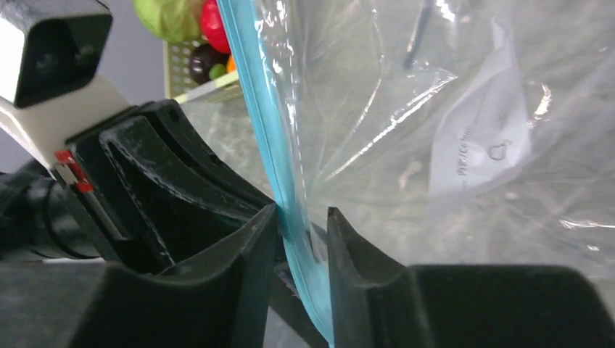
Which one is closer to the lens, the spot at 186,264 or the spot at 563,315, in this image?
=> Should be the spot at 563,315.
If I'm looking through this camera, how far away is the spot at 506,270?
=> I'd estimate 3.3 cm.
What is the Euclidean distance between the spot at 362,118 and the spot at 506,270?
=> ~29.6 cm
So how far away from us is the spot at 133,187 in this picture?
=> It's about 14.5 cm away.
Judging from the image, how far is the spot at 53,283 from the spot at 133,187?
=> Roughly 12.6 cm.
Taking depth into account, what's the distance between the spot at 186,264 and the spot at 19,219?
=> 15.7 cm
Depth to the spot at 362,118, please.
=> I'd say 32.0 cm.
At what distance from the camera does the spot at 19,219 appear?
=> That's 17.0 cm.
